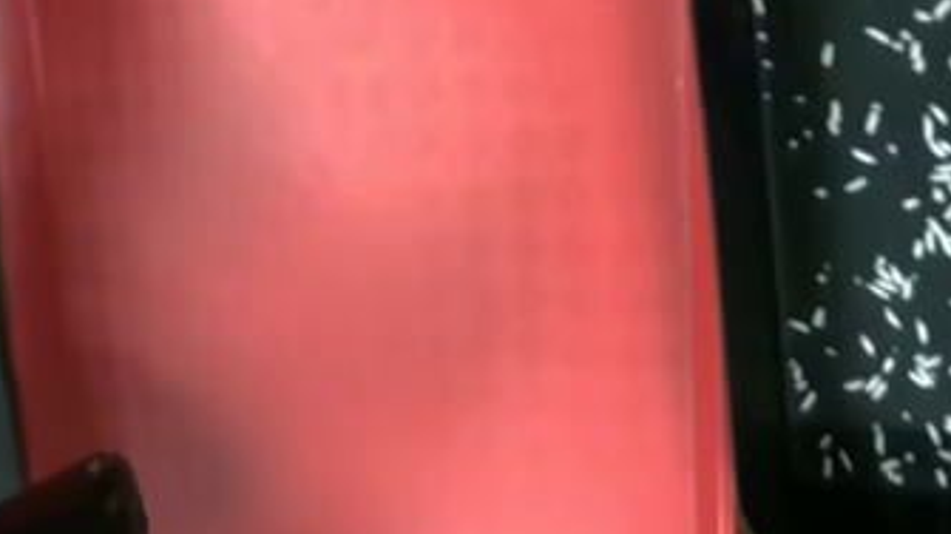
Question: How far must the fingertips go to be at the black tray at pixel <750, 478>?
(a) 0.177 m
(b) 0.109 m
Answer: (a) 0.177 m

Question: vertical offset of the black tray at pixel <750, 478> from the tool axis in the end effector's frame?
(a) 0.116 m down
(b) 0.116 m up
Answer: (a) 0.116 m down

